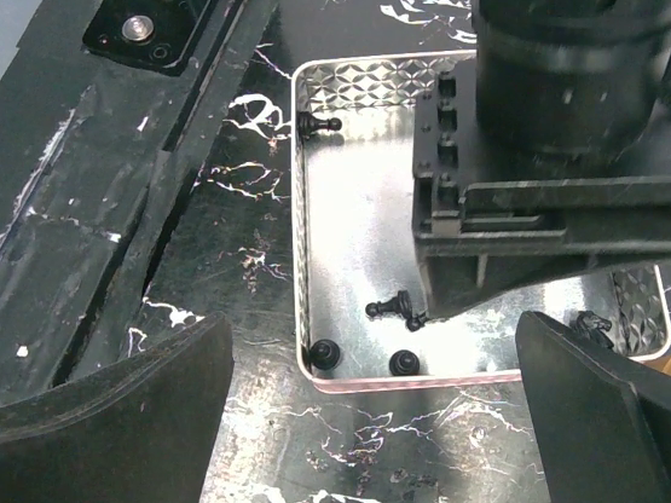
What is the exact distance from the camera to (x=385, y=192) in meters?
0.306

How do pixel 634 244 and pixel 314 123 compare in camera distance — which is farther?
pixel 314 123

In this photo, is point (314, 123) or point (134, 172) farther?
point (134, 172)

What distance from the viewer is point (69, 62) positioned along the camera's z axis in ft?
1.175

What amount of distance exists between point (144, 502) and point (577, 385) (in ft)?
0.275

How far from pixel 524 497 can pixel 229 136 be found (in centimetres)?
26.3

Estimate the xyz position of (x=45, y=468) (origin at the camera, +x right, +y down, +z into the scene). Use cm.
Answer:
(-3.6, 2.7, 6.8)

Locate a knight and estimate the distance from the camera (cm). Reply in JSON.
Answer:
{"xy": [593, 322], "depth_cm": 25.9}

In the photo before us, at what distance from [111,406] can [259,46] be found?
312 mm

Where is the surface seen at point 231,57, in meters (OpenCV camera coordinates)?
(-0.068, -0.128, 0.353)

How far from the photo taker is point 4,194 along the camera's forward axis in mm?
329

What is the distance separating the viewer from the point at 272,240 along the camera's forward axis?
30.6cm

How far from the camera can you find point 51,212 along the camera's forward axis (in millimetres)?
327

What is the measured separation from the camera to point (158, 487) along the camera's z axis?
10.1 cm

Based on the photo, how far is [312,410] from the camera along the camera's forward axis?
0.274 meters

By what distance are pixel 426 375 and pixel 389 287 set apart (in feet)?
0.198

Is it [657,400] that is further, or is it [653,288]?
[653,288]

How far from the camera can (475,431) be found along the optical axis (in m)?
0.263
